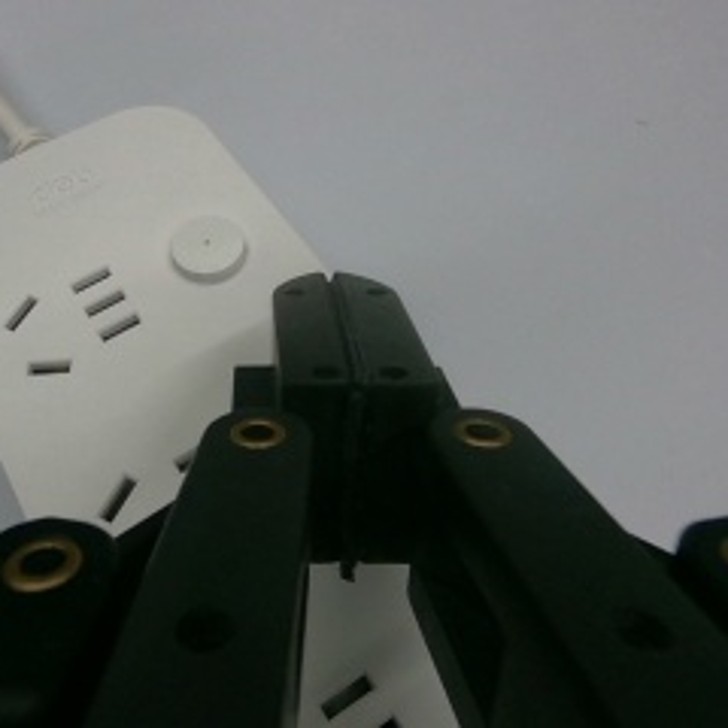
Prompt: distance camera the round button @ <207, 247>
Answer in a sentence.
Response: The depth is 13 cm.

